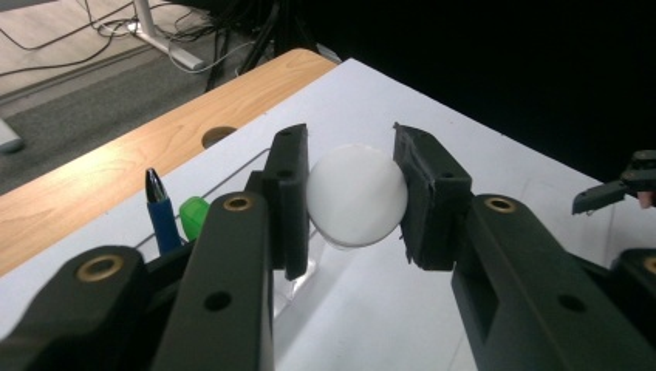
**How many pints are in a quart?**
Two pints

**Distance of the white round disc located at (356, 195) relative to the spot at (325, 184)?**
They're about 0.010 meters apart.

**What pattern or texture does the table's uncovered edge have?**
Light wood grain

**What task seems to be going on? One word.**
Grasping

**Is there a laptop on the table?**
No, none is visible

**What's the camera's distance to the spot at (325, 184)?**
Roughly 0.101 meters.

**Determine whether the spot at (602, 274) or the spot at (551, 142) is closer to the camera.**
The spot at (602, 274) is the nearer one.

**What depth does the camera see the white round disc located at (356, 195) at?**
It's 0.100 meters away.

